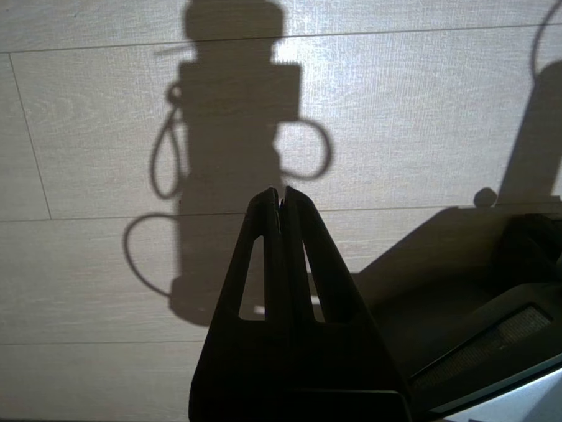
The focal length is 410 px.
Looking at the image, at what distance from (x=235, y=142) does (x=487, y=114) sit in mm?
277

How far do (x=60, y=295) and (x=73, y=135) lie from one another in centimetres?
22.7

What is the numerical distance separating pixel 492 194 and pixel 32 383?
0.701 meters

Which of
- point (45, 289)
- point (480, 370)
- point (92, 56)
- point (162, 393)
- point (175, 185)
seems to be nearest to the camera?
point (480, 370)

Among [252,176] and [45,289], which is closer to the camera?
[252,176]

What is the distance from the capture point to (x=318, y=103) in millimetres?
450

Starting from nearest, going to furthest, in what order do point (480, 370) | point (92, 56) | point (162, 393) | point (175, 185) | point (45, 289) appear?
point (480, 370)
point (92, 56)
point (175, 185)
point (45, 289)
point (162, 393)

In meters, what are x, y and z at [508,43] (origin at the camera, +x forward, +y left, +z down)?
(0.438, -0.230, -0.170)

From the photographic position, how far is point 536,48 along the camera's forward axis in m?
0.442

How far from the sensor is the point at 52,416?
0.631 m

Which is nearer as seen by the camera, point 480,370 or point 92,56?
point 480,370

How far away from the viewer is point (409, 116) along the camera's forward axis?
18.16 inches

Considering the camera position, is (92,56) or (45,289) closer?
(92,56)

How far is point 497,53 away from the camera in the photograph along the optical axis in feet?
1.449

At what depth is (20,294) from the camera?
0.524 meters

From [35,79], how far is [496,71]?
0.492 metres

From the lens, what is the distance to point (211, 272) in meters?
0.522

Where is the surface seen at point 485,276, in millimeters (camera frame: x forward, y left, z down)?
(536, -257, 83)

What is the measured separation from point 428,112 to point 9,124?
0.469 meters

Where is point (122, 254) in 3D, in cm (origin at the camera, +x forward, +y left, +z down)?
(50.5, 20.3, 5.5)

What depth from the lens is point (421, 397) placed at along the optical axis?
0.336m

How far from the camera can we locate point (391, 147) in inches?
18.63

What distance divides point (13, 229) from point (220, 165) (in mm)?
278
